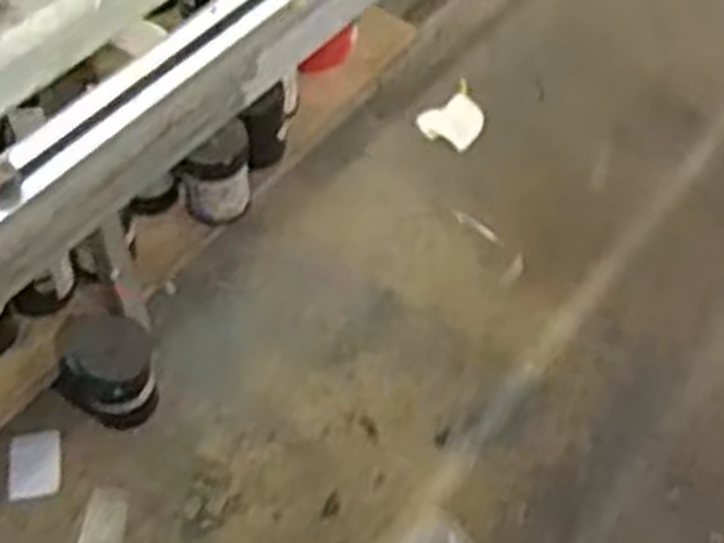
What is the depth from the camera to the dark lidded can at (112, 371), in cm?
162.0
